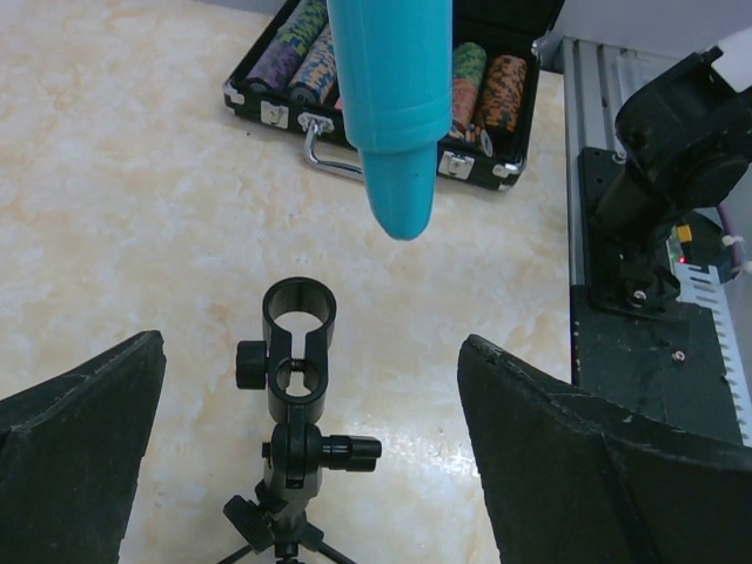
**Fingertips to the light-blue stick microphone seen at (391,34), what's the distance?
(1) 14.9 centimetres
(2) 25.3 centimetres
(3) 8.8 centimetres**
(3)

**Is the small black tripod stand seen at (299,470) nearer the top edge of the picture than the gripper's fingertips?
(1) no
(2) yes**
(1)

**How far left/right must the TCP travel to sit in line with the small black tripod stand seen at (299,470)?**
0.2 centimetres left

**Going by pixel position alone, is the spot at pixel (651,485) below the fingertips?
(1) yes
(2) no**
(1)

